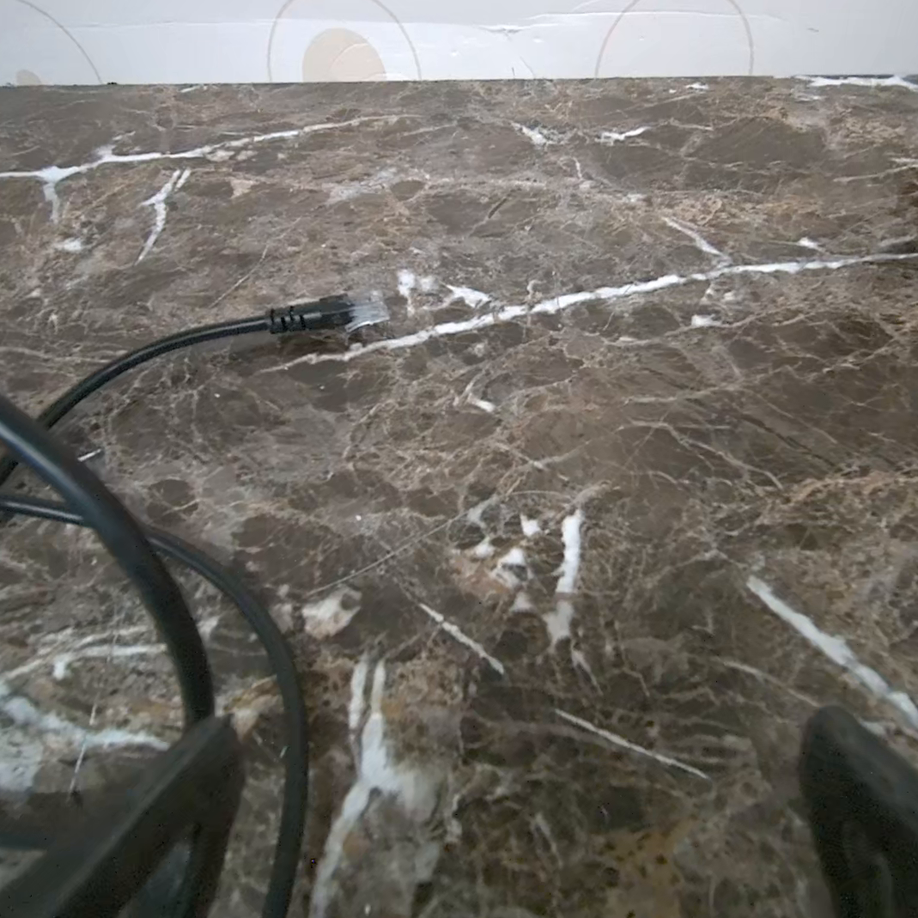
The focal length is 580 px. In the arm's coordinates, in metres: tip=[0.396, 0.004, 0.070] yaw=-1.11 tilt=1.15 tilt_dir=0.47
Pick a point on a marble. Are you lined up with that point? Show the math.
Marble: pixel (761, 437)
Spot straight below the gripper: (525, 799)
Offset right in the image ≈ 0.083 m
Offset up in the image ≈ 0.100 m
Image right, in the arm's axes = (cos(yaw), sin(yaw)) = (cos(-1.11), sin(-1.11)) = (0.445, -0.896)
Image up, in the arm's axes = (-sin(yaw), cos(yaw)) = (0.896, 0.445)
Move = offset right × image right + offset up × image up = 0.083 × (0.445, -0.896) + 0.100 × (0.896, 0.445) = (0.127, -0.030) m
Goal = tip + move = (0.396, 0.004) + (0.127, -0.030) = (0.523, -0.026) m
Distance to move = √(0.127² + (-0.030)²) = 0.130 m
Lined up (within 0.02 m)? 0.130 ≥ 0.02, so no
